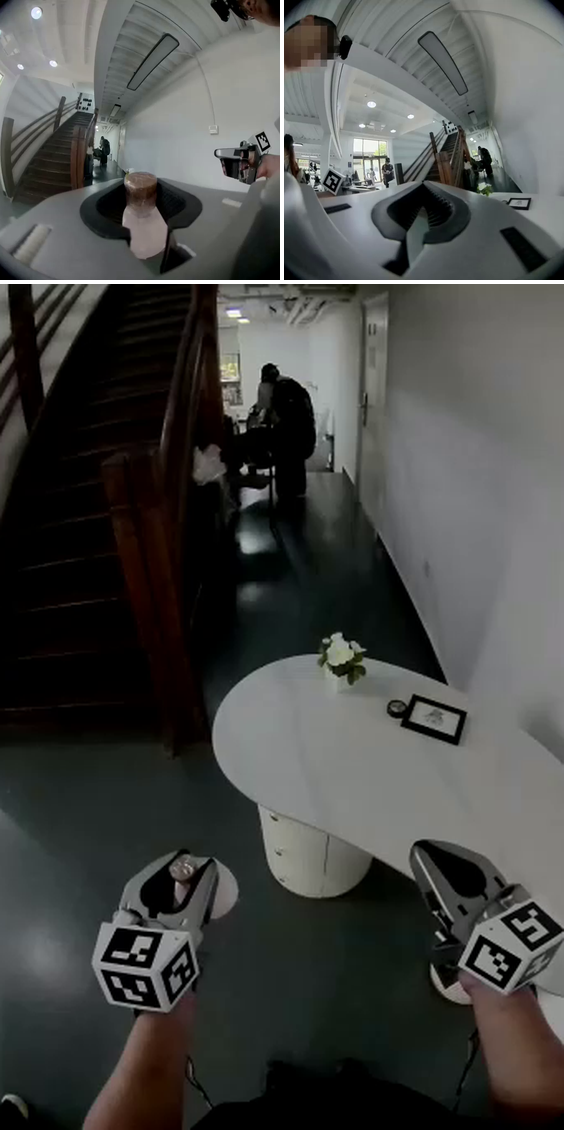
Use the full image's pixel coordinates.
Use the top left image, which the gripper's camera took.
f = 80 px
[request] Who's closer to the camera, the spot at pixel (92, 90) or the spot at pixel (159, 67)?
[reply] the spot at pixel (159, 67)
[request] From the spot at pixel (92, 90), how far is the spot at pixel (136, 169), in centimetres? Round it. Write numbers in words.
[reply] six hundred sixty centimetres
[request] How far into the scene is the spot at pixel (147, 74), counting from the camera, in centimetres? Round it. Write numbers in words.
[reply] one hundred eleven centimetres
